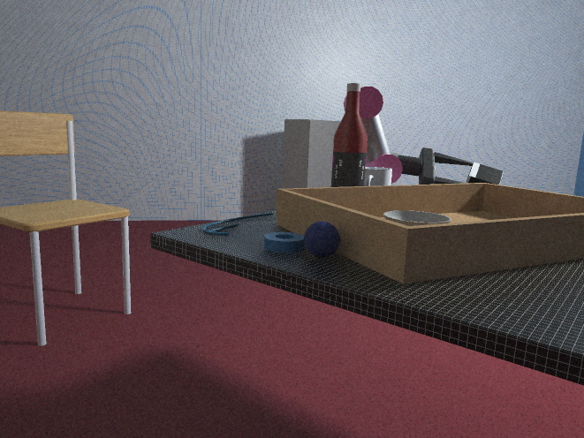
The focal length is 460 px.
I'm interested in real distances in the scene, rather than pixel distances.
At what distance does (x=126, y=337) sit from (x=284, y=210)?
1.14m

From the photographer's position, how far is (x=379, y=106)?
1.18 metres

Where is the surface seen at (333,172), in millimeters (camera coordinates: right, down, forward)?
(95, -106, 1054)

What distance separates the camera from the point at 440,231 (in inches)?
24.67

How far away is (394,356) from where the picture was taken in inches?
67.32

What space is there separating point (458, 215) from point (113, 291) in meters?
1.72

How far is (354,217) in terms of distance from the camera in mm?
705

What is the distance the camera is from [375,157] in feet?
4.02

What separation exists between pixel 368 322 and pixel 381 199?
106.9 centimetres

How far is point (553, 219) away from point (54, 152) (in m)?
1.95

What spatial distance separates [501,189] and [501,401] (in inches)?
28.32

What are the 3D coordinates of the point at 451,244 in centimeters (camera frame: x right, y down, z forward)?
(22.1, 3.5, 64.1)

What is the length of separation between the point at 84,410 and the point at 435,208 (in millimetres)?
1121

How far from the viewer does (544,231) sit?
28.60 inches

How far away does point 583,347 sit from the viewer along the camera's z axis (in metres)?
0.45

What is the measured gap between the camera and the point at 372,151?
1.22 metres

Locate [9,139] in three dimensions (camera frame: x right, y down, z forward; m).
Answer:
(-1.153, -0.323, 1.819)

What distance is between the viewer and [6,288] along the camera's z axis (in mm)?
2199
